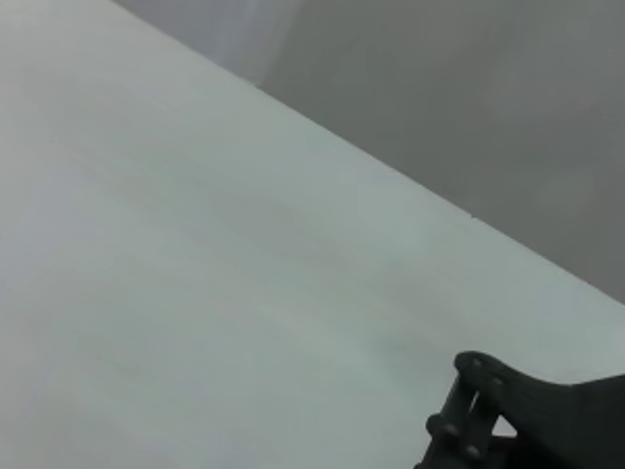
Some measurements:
Query: Please compute the straight-line distance between pixel (133, 353) and pixel (422, 337). (in m)
Result: 0.19m.
Query: Please compute the straight-line distance between pixel (67, 131) and pixel (233, 25). (in m)
Result: 0.73m.
Query: Please compute the straight-line distance between pixel (304, 81) and pixel (343, 106). (in m)
Result: 0.06m.
Query: Pixel (67, 131) is further than pixel (133, 353) by how much? (in m)
Result: 0.12m.
Query: Which lies at a shorter distance from the camera: pixel (422, 337) or pixel (343, 106)?
Result: Pixel (422, 337).
